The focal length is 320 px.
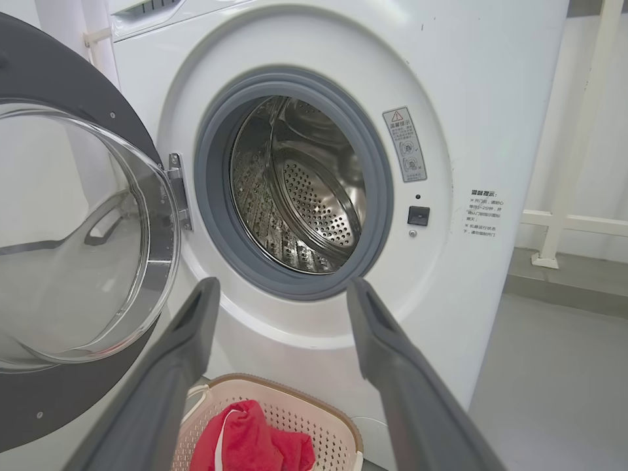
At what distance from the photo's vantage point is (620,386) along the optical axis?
75.9 centimetres

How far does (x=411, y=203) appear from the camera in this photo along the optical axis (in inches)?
15.70

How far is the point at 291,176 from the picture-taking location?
89.3 centimetres

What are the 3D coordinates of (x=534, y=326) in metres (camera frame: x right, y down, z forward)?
(0.636, 0.264, 0.979)

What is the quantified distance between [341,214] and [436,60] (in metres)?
0.539

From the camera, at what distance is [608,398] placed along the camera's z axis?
2.393 feet

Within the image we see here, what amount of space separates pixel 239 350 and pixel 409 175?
45.2cm

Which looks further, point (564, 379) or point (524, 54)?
point (564, 379)

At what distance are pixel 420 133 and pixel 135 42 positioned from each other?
0.459 m

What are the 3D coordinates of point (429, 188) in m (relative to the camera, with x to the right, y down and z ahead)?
(0.128, -0.052, 0.384)

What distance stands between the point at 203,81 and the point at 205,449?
551 millimetres

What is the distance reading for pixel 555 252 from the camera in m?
1.151

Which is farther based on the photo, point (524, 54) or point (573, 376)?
point (573, 376)

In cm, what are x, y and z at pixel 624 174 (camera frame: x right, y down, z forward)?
(97.4, -18.8, 110.8)

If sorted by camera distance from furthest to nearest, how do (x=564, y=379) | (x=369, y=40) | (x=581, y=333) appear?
1. (x=581, y=333)
2. (x=564, y=379)
3. (x=369, y=40)

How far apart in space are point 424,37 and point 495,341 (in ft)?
2.751

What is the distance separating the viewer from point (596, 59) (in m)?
0.969

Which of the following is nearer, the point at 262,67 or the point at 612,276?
the point at 262,67

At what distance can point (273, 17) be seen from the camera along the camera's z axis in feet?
1.318

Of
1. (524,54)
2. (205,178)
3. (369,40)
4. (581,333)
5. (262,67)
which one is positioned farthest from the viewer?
(581,333)

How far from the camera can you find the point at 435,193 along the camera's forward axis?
382 mm

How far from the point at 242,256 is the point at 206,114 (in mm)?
244

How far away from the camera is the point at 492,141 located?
0.329m
